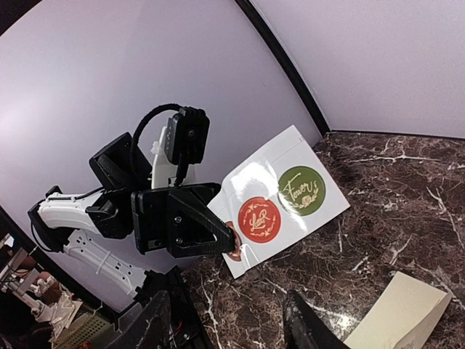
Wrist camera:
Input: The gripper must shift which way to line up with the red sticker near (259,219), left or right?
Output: Right.
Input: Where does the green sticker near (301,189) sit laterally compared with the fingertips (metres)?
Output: 0.05 metres right.
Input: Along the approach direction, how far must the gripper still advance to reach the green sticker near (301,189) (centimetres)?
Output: 8 centimetres.
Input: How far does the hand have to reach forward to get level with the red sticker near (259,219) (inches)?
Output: 3 inches.
